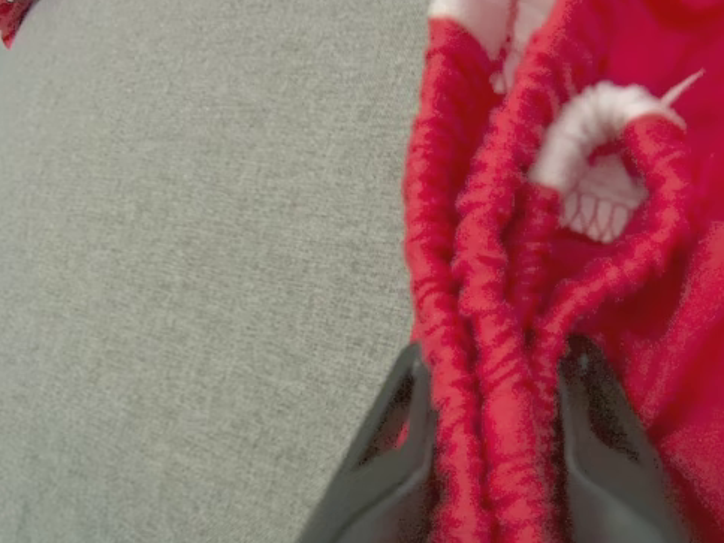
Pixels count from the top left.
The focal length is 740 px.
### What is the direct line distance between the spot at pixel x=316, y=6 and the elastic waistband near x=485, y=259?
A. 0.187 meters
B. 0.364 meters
A.

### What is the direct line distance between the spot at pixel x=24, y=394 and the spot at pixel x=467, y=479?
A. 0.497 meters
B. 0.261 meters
B.

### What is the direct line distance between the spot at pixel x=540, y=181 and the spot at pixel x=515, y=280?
0.013 meters

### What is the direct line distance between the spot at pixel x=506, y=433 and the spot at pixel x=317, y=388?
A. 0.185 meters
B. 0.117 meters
B.

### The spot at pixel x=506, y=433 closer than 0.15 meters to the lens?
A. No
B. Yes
B.

